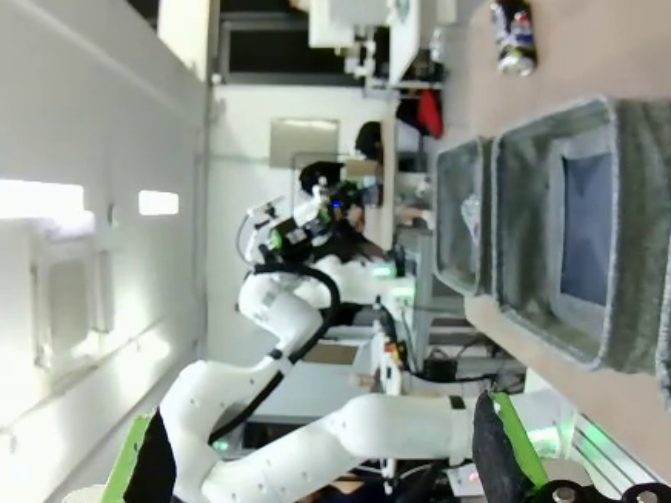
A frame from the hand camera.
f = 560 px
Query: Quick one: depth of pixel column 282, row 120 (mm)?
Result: 5587 millimeters
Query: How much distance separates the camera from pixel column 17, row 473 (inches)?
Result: 91.3 inches
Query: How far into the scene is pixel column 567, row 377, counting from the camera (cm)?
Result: 62.0 centimeters
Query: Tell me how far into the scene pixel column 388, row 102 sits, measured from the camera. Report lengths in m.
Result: 5.458 meters
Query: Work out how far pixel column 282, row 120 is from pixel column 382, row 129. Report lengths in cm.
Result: 334.4 centimeters
